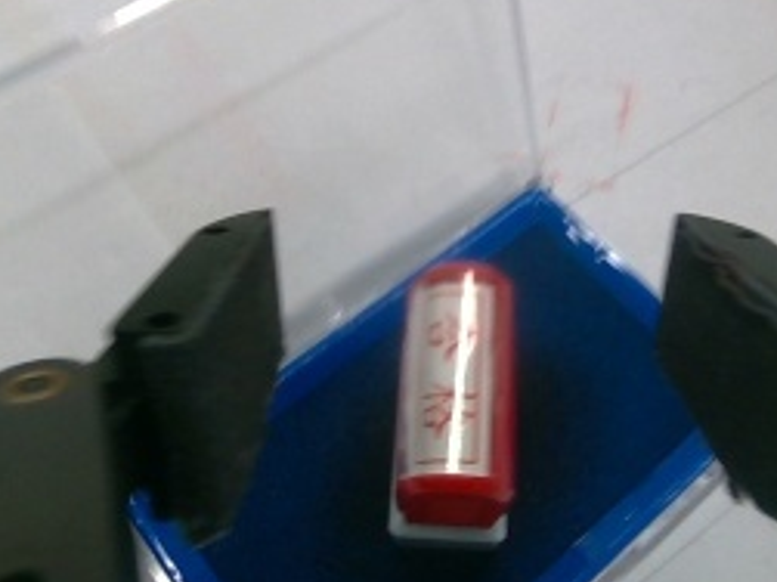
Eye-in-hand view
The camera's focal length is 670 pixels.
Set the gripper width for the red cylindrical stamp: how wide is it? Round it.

approx. 2 cm

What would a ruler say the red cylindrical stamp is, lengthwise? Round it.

approx. 6 cm

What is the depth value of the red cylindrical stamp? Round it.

approx. 13 cm

